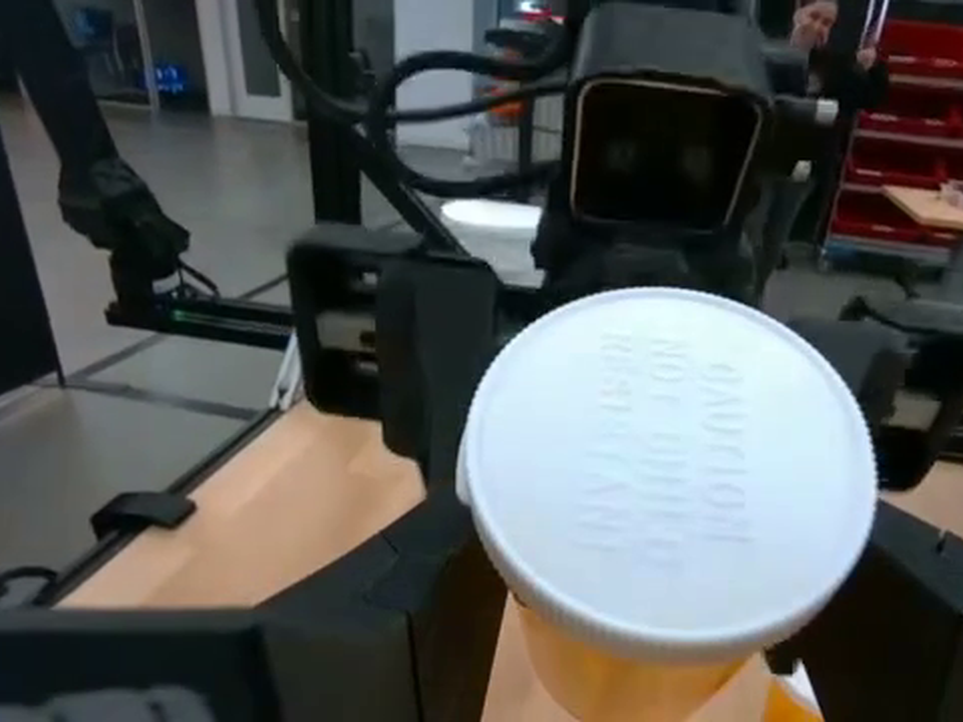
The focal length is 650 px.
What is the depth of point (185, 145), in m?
4.961
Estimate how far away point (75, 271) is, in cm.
307.8
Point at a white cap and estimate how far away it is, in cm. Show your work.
Pixel: (669, 472)
Endpoints: (467, 425), (870, 526)
Span in the image = √((870 - 467)² + (526 - 425)²) = 415 px
Real span ≈ 4.2 cm
Depth = focal length × real span / span in the image = 650 × 4.2 / 415 = 6.6 cm
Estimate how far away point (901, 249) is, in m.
4.084
